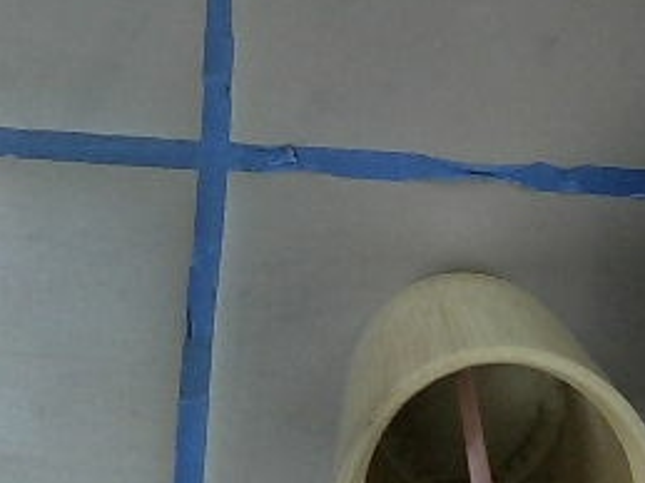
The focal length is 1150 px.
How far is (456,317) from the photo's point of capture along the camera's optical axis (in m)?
0.320

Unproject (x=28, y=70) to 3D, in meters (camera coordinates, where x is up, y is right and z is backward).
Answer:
(0.059, -0.101, -0.399)

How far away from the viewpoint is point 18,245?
407 mm

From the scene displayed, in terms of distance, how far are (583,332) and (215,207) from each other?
13.4cm

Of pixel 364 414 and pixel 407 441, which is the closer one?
pixel 364 414

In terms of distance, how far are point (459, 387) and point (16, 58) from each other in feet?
0.611

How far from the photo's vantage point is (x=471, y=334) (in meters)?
0.294

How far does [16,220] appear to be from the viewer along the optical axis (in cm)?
40.6

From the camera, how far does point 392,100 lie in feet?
1.290

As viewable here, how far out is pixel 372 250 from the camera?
1.314 ft

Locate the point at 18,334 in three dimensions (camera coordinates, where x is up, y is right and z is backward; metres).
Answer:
(-0.031, -0.104, -0.411)

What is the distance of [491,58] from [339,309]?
0.333ft

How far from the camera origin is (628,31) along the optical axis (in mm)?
385

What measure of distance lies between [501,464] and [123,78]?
0.602 feet

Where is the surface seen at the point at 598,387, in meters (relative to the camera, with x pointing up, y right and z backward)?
(-0.034, 0.065, -0.274)

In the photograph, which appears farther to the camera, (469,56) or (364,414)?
(469,56)

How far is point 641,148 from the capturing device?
1.281 feet

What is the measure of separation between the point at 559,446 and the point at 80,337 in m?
0.166

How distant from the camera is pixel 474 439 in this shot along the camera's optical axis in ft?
1.119
